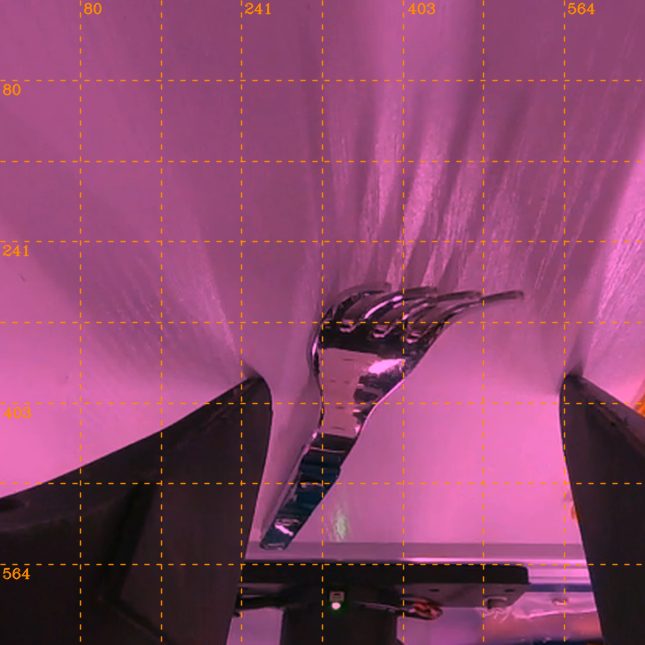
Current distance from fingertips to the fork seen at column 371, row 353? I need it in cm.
That's about 2.4 centimetres.

